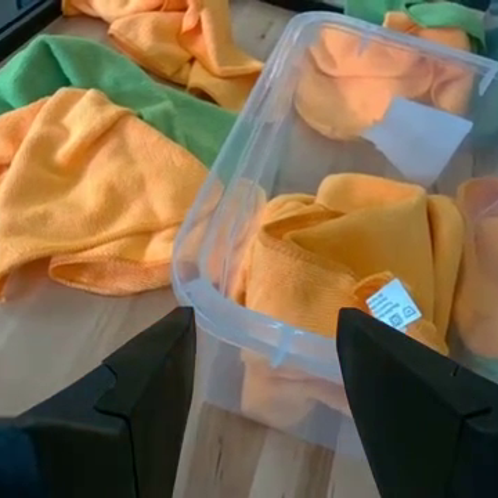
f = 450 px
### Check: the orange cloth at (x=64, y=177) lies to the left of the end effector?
Yep.

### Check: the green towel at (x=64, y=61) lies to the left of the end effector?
Yep.

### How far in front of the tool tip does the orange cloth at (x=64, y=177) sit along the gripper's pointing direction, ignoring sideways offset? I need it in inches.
9.6 inches from the fingertips.

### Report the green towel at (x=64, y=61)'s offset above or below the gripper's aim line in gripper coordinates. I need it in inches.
Go 3.1 inches up.

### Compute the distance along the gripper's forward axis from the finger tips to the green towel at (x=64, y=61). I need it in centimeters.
32.0 centimeters from the fingertips.

